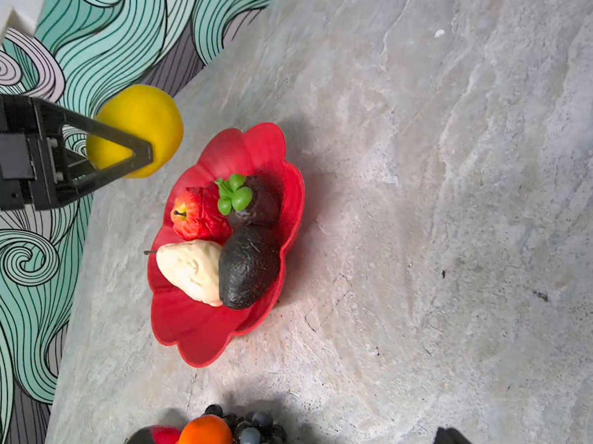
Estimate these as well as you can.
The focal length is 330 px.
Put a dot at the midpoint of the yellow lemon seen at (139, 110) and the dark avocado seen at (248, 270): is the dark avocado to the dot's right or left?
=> right
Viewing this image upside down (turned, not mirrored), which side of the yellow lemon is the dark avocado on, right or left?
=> left
